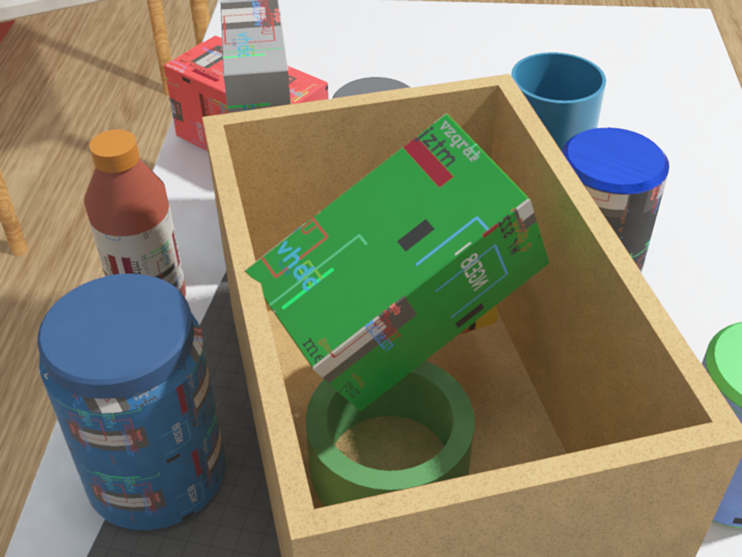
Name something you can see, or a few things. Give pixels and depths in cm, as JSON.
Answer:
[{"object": "bottle", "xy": [131, 212], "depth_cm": 62.3}]

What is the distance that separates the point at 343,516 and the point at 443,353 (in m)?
0.293

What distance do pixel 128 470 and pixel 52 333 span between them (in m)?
0.087

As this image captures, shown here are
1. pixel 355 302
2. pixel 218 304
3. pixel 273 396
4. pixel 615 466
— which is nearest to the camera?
pixel 615 466

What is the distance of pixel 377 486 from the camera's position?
0.526 meters

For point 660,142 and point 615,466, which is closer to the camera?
point 615,466

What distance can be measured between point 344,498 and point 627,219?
27.2 centimetres

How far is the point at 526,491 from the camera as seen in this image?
1.273ft

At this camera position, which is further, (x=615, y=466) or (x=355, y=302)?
(x=355, y=302)

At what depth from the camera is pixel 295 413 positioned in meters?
0.623

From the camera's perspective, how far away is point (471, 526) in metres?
0.396

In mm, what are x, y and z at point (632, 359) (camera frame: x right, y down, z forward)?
(133, 41, 478)

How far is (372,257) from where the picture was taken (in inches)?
18.11

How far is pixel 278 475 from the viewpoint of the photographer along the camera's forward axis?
1.281ft

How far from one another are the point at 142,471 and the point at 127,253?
7.13 inches

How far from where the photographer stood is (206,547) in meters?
0.556

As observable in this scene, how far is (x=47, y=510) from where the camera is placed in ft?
1.895

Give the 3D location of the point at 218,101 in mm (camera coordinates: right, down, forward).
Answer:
(-128, -148, 784)
